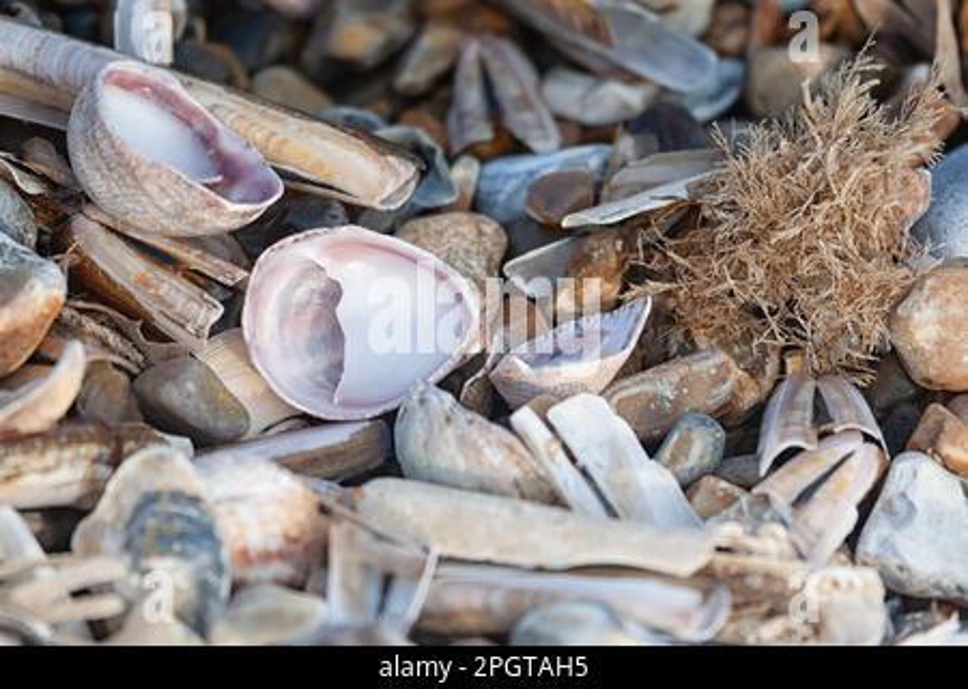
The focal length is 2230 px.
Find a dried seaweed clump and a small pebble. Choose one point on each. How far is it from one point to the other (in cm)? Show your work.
Dried seaweed clump: pixel (812, 227), depth ≈ 38.6 cm
Small pebble: pixel (190, 403), depth ≈ 37.2 cm
Gap across the image ≈ 11.0 cm
Depth gap = 38.6 − 37.2 = 1.4 cm
Distance = √(gap across the image² + depth gap²) = √(11.0² + 1.4²) = 11.1 cm
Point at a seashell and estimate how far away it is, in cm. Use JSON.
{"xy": [515, 539], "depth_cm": 34.0}
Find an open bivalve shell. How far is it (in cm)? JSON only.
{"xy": [356, 321], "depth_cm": 39.4}
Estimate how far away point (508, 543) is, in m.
0.340
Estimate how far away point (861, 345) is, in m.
0.391
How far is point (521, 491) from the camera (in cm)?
36.0
